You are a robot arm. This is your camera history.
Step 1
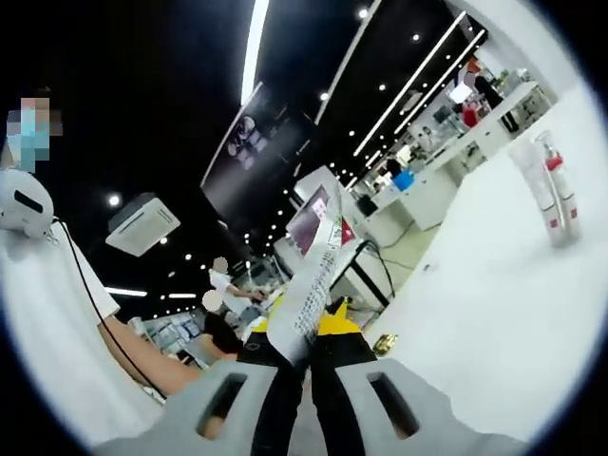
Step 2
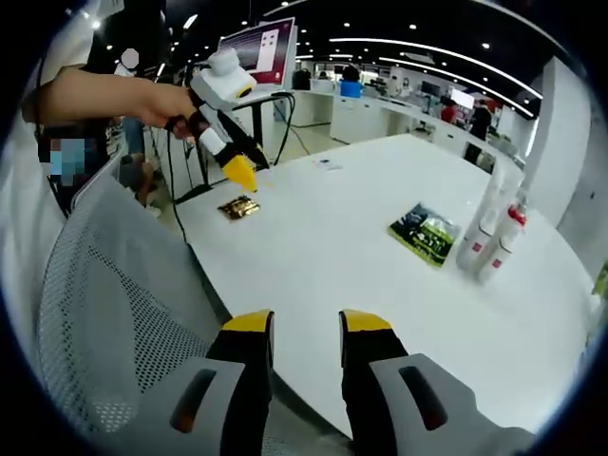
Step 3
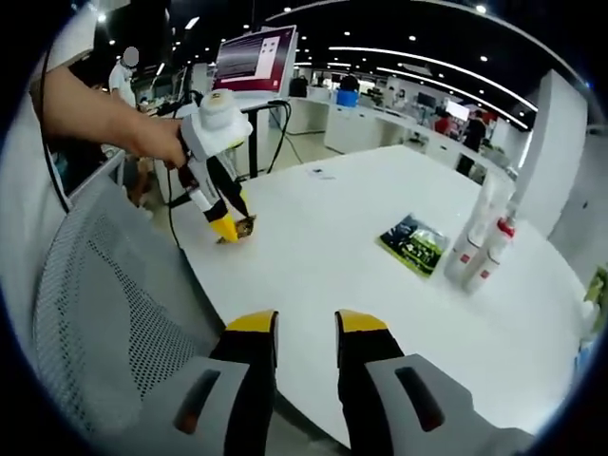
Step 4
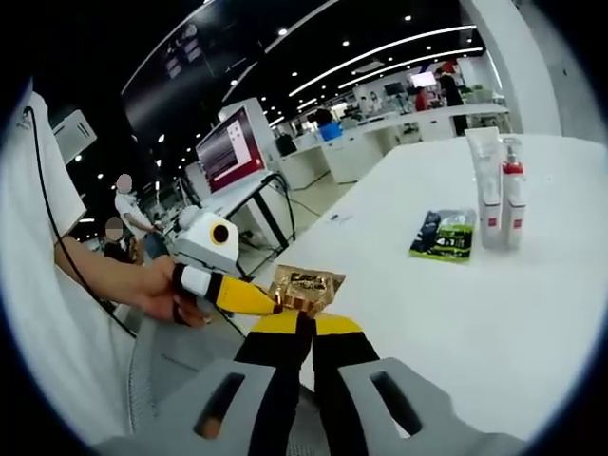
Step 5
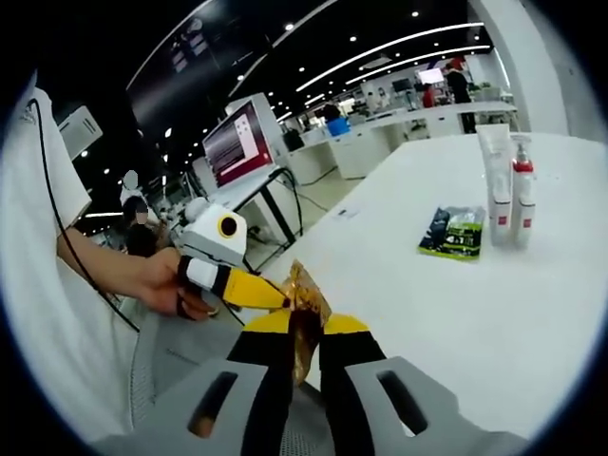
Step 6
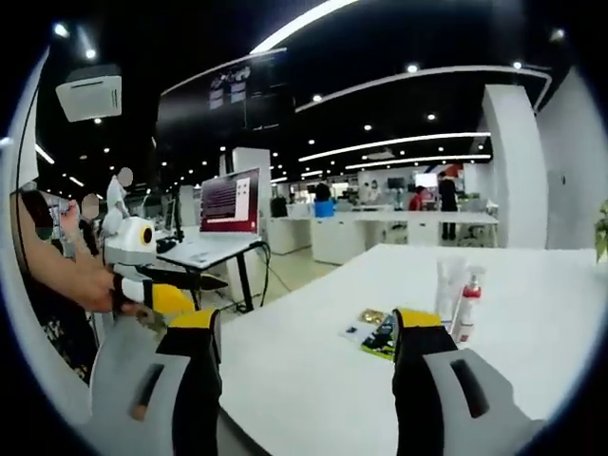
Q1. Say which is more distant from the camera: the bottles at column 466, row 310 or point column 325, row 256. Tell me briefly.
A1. Looks like point column 325, row 256.

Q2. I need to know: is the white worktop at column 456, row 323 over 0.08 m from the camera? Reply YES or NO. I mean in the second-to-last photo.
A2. YES

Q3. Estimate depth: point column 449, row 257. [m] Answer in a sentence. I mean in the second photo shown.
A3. I'd say 0.28 m.

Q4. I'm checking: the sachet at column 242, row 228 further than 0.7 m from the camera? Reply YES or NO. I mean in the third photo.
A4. NO

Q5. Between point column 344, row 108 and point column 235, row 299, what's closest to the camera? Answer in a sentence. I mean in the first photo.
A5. The nearer one is point column 235, row 299.

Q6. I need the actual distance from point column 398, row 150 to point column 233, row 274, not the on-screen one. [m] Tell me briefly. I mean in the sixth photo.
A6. Just about 5.19 m.

